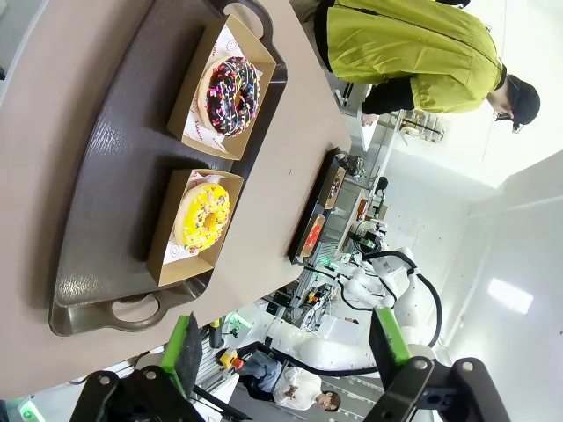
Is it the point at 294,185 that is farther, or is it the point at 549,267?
the point at 549,267

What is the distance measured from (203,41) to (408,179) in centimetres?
497.1

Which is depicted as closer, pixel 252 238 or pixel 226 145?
pixel 226 145

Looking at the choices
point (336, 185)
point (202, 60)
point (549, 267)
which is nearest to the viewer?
point (202, 60)

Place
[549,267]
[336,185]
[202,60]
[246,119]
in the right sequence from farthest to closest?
[549,267], [336,185], [246,119], [202,60]

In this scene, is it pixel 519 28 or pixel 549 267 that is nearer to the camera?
pixel 549 267

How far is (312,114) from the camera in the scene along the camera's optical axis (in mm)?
715

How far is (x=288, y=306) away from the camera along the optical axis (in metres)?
2.704

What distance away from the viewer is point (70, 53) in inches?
7.22

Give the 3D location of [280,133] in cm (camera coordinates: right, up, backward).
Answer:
(-0.2, 15.6, -59.2)

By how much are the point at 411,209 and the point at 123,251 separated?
16.982 feet

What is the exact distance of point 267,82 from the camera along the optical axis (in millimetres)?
405

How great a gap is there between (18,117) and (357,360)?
111.4 cm

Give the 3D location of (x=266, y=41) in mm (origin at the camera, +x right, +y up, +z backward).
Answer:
(-19, 232, -383)

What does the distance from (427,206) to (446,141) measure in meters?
1.087

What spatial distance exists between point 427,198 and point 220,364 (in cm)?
447.1

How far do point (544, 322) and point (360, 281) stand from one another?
180.6 centimetres

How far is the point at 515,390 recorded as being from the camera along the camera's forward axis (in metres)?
1.718

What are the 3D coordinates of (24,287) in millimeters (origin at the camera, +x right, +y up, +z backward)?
(-227, -64, -212)

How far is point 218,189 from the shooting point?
1.315 feet

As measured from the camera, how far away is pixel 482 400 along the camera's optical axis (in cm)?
7.0

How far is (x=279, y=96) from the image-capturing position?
46.2cm

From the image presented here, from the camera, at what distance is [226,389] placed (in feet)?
4.238
